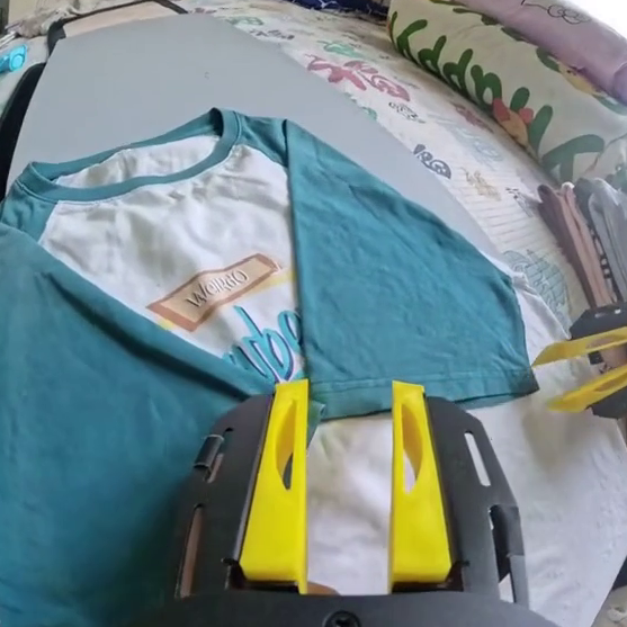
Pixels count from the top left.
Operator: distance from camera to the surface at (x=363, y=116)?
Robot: ~76.5 centimeters.
